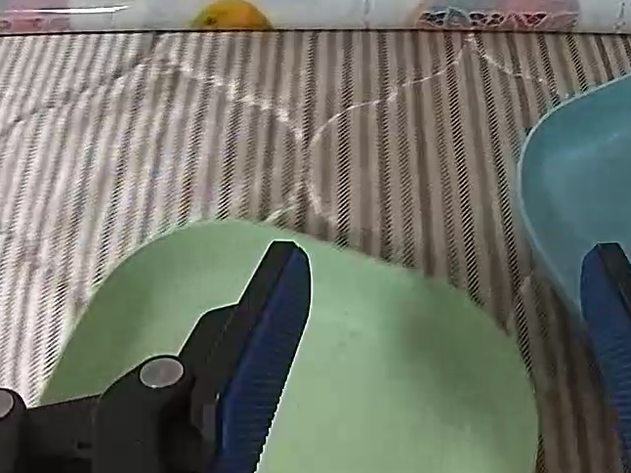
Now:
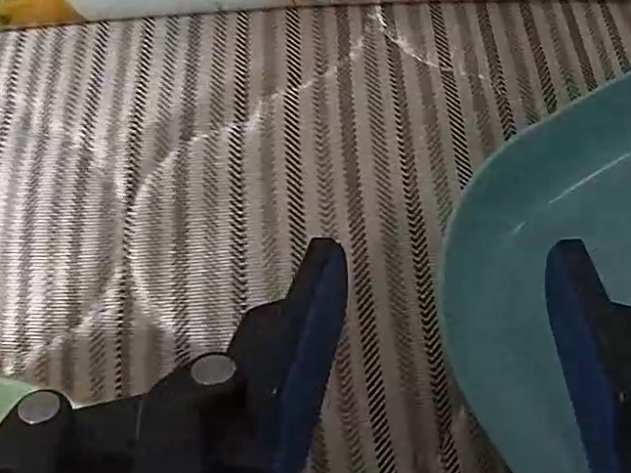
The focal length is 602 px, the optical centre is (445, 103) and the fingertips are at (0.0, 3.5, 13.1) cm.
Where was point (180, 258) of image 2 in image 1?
[342, 178]
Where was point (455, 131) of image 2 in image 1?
[523, 113]
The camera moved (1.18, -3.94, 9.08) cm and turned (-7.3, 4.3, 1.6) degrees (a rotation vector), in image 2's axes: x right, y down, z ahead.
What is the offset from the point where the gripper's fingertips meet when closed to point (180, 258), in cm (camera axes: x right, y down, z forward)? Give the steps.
Same point in image 1: (342, 178)
Lens distortion: too large to triangulate
Depth by eye ≈ 14.3 cm
Right of the camera ≈ -7.0 cm
Down from the camera ≈ 4.1 cm
Offset = (right, down, depth) − fingertips = (-7.0, 4.1, 14.3) − (0.0, 3.5, 13.1) = (-7.0, 0.6, 1.2) cm
Is that point where the fingertips would close? no
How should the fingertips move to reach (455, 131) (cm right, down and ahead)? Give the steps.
Same point in image 1: (523, 113)
Lens distortion: small
Corrected for the turn = (523, 113) rotated by (7.3, -4.3, -1.6) degrees = (477, 35)
Parallax in y = 35 − 131 = -96 px
Pixels from centre = 35 − 103 = -68 px
Depth = (focal length × move down − pixels from centre × move ahead) ÷ parallax = (602 × (-3.94) − (-68) × 9.08) ÷ (-96) = (-2371.88 − (-617.44)) ÷ (-96) = -1754.44 ÷ (-96) = 18.3 cm
Right of the camera = (x − centre x) × depth ÷ focal length = (455 − 445) × 18.3 ÷ 602 = 0.3 cm
Down from the camera = (y − centre y) × depth ÷ focal length = (131 − 103) × 18.3 ÷ 602 = 0.9 cm
Offset = (right, down, depth) − fingertips = (0.3, 0.9, 18.3) − (0.0, 3.5, 13.1) = (0.3, -2.6, 5.2) cm
Is that point where the fingertips would close? no
